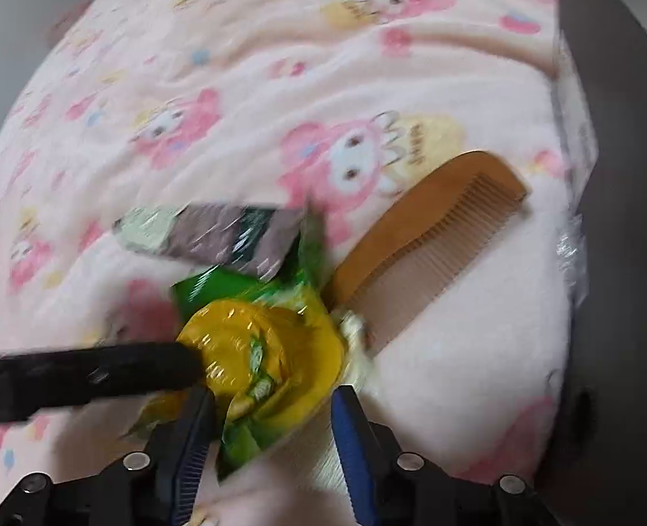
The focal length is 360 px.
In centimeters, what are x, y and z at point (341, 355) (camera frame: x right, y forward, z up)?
(0.7, 12.7, -3.4)

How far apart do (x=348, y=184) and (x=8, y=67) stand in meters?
2.17

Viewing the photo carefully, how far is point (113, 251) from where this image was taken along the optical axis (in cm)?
22.3

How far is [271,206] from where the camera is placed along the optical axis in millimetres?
190

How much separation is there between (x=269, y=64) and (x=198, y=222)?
0.467 ft

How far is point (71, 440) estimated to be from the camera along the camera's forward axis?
0.535 feet

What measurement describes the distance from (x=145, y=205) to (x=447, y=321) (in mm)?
208

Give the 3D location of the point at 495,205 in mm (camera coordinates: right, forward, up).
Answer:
(76, 143, 27)

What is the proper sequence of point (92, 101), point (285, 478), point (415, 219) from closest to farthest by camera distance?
point (285, 478)
point (415, 219)
point (92, 101)

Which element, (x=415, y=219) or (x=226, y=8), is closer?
(x=415, y=219)

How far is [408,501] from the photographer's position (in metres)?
0.07

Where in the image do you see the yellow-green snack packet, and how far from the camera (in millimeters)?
(269,362), 115 millimeters

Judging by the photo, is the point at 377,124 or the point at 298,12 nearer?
the point at 377,124

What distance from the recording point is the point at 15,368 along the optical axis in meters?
0.06

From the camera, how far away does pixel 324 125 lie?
20.0 cm

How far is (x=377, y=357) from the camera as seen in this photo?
0.442ft

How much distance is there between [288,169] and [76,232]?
7.48 inches

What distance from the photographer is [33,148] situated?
0.36 meters
